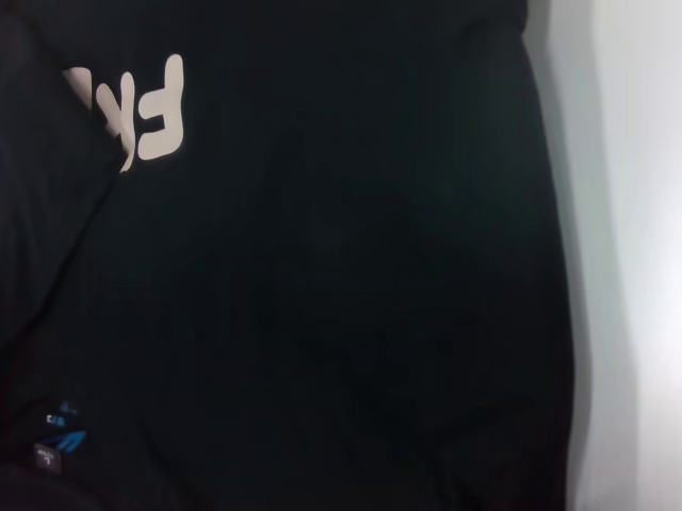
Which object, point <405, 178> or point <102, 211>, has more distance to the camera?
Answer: point <102, 211>
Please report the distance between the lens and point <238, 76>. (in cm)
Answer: about 28.2 cm
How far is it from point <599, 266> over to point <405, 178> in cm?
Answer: about 7.2 cm
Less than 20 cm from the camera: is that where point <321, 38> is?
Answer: no
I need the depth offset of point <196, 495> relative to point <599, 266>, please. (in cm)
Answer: about 8.4 cm
